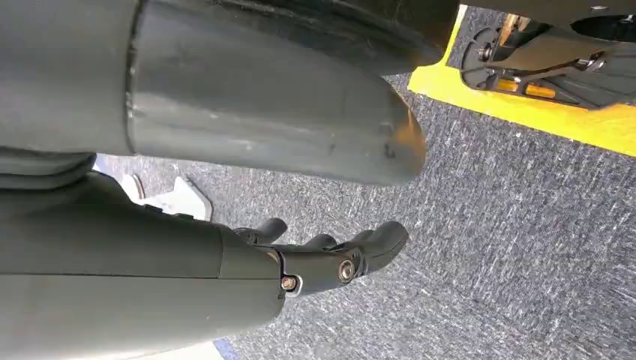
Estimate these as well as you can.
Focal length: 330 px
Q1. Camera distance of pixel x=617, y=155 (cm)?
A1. 41.0 centimetres

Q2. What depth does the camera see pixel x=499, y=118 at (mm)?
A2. 500 millimetres

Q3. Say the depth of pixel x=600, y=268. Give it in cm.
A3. 43.1 centimetres

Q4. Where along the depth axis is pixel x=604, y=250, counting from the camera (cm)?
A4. 42.6 centimetres

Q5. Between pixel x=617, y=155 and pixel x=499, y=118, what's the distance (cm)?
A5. 15.0 centimetres

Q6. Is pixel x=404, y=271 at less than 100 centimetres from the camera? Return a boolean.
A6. true

